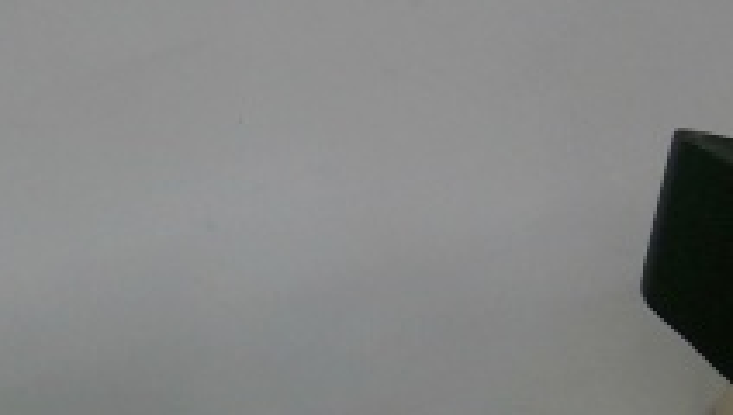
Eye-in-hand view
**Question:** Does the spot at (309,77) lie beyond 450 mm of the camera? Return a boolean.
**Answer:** false

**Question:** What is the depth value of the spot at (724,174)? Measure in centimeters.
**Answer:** 9.3 cm

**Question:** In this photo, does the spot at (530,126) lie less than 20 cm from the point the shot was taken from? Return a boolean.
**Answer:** false

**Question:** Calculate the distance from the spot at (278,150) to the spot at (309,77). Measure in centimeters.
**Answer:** 3.9 cm

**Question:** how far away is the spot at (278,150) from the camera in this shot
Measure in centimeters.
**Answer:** 24.8 cm

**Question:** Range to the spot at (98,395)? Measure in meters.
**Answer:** 0.181 m

